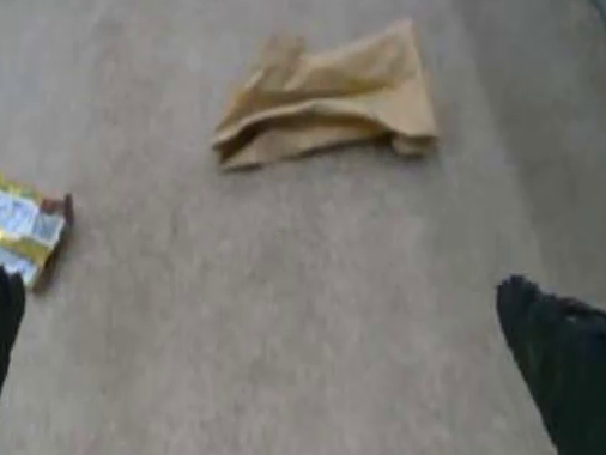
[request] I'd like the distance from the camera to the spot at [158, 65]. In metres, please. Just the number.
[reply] 0.616
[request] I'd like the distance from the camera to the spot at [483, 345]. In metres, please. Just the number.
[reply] 0.403
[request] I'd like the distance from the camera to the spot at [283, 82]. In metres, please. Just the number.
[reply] 0.490
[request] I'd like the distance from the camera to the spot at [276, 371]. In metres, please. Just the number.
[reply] 0.393
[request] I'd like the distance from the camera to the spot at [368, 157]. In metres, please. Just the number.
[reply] 0.514
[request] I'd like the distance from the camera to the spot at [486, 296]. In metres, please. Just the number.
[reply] 0.426
